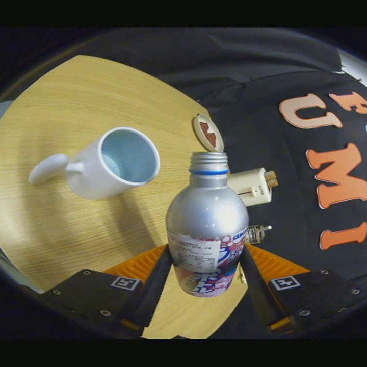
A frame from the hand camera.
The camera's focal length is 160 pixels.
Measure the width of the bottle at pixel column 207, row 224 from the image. ~6.2 cm
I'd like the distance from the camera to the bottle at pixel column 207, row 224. ~10.6 cm
